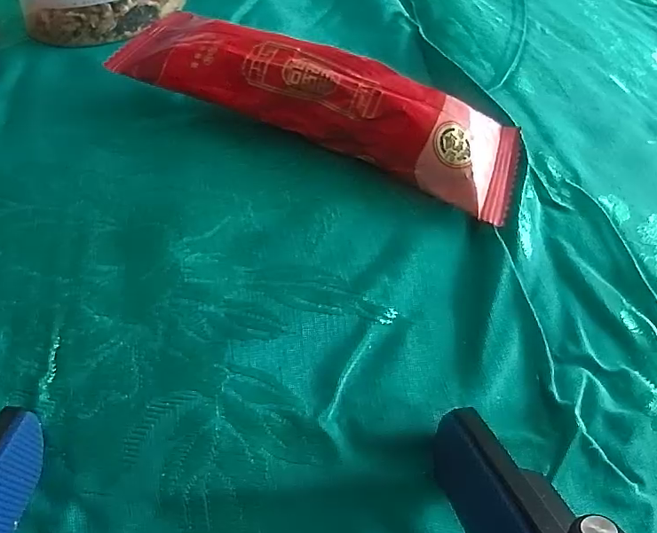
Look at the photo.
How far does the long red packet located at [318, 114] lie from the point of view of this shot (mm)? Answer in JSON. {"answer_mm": 159}
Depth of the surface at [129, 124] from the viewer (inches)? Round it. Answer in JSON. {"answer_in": 7}
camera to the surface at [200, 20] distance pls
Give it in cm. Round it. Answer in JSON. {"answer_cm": 17}
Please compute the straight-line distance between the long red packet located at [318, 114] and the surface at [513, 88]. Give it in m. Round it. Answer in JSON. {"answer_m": 0.10}
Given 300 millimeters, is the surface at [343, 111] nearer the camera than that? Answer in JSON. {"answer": true}
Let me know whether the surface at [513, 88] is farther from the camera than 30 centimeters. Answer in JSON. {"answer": false}
